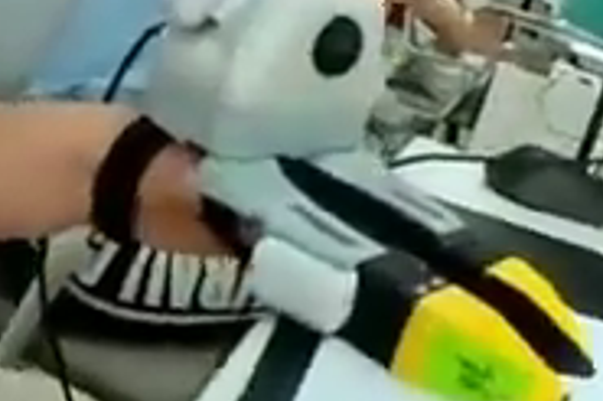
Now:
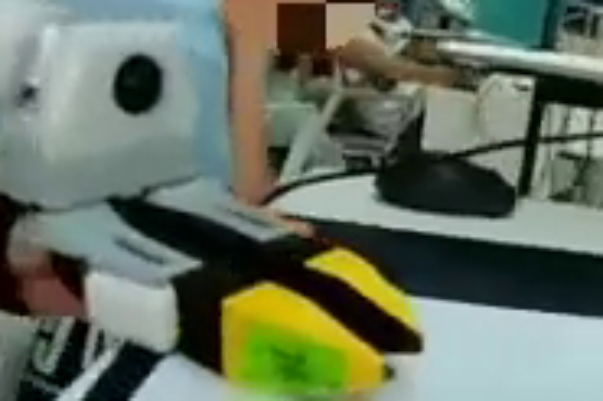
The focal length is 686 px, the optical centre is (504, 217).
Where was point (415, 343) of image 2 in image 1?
[587, 368]
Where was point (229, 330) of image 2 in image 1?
[415, 329]
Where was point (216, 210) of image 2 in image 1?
[381, 187]
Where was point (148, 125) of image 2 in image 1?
[336, 89]
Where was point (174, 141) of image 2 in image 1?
[347, 111]
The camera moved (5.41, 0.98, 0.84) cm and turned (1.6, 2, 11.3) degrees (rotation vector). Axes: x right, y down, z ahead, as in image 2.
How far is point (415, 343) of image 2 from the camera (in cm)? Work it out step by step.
In image 1: (587, 368)
Lens distortion: small
Corrected for the turn = (587, 368) rotated by (-1.6, -2, -11.3) degrees = (593, 370)
Disparity in x = 593 − 415 = 178 px
Pixels from centre = 593 − 504 = 89 px
Depth = (focal length × move right − pixels from centre × move ahead) ÷ disparity = (686 × 5.41 − 89 × 0.84) ÷ 178 = (3711.26 − 74.76) ÷ 178 = 3636.5 ÷ 178 = 20.4 cm
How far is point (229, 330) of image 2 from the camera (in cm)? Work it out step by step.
In image 1: (415, 329)
Lens distortion: too large to triangulate
Depth ≈ 18.3 cm
